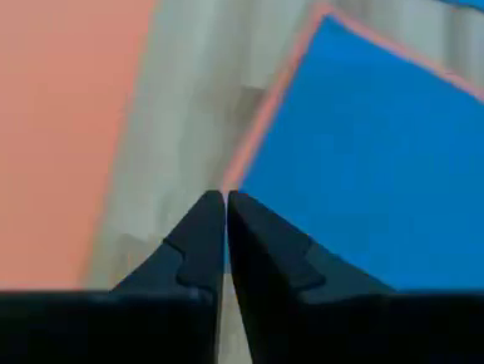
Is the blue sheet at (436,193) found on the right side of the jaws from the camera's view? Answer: Yes
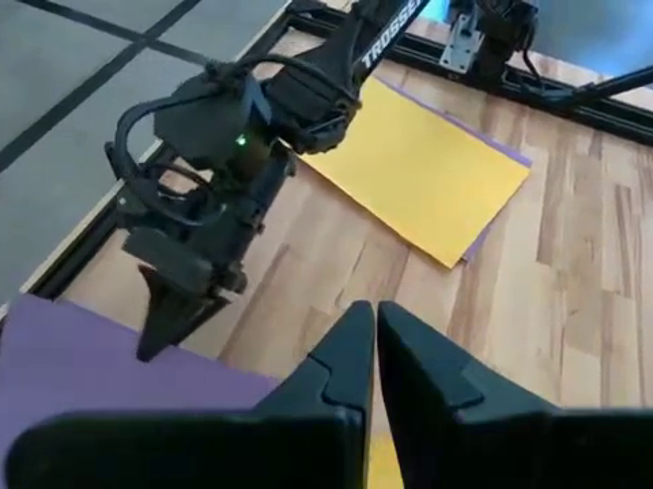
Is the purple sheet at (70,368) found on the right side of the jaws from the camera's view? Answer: No
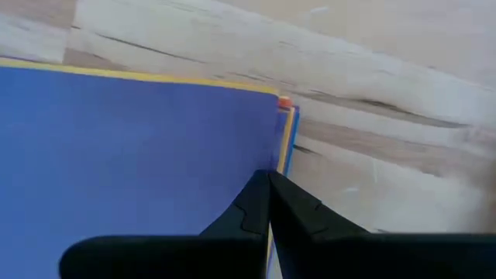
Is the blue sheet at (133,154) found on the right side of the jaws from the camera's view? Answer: No
